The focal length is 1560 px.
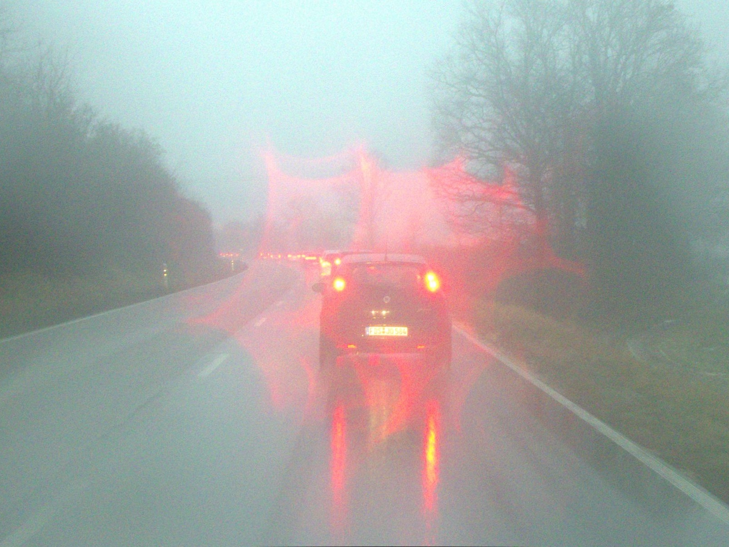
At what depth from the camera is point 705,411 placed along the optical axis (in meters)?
14.8

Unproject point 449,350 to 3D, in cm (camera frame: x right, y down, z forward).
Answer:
(101, 91, 1854)

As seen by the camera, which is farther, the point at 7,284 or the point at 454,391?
the point at 7,284

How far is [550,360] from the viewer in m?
20.8

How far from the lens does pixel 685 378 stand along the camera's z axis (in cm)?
1766

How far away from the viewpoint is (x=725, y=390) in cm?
1544

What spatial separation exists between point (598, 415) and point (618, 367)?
4.75 metres

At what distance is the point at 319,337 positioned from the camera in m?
18.5

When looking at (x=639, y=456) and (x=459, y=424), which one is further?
(x=459, y=424)

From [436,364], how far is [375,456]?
1.29 meters

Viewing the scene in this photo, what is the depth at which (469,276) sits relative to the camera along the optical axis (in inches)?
733

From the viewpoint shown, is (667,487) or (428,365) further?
(428,365)

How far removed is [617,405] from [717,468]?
4.21 meters

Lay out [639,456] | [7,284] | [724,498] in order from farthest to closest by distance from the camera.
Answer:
[7,284] → [639,456] → [724,498]

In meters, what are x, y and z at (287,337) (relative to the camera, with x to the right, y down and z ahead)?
(-0.91, 0.75, 18.48)

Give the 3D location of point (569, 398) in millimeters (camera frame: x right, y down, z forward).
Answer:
(2112, 1281, 16098)

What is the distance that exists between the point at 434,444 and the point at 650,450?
659cm

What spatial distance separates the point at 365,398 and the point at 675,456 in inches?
285

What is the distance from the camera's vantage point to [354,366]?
1853cm

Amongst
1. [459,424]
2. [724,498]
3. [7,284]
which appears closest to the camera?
[724,498]

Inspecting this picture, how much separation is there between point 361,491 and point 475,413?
1641mm

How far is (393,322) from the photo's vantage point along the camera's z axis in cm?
1849

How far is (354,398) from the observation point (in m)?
18.5
